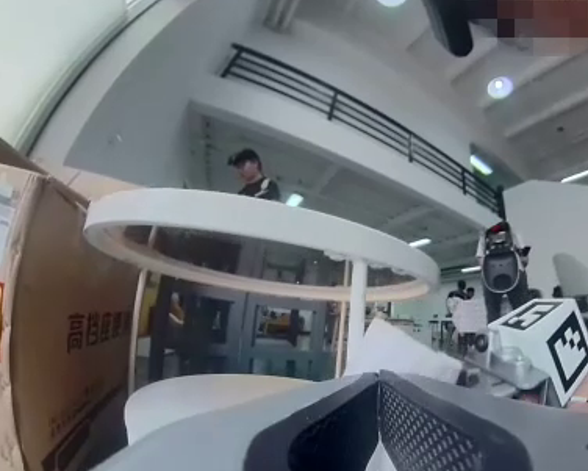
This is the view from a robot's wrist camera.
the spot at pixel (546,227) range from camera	302.6 cm
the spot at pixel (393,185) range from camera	332.2 cm
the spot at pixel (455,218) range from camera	369.8 cm
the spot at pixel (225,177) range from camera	474.3 cm
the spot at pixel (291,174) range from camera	419.3 cm
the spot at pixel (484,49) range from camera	350.5 cm
